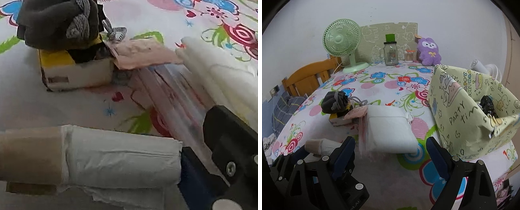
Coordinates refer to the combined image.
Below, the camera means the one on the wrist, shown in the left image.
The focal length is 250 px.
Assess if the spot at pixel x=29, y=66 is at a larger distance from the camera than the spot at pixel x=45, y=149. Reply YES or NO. YES
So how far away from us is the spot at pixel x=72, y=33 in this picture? 14.7 centimeters
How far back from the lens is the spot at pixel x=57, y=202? 11.8 centimeters
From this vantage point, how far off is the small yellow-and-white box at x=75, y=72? 16.5 centimeters
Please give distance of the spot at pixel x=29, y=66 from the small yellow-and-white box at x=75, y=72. 4.9 centimeters
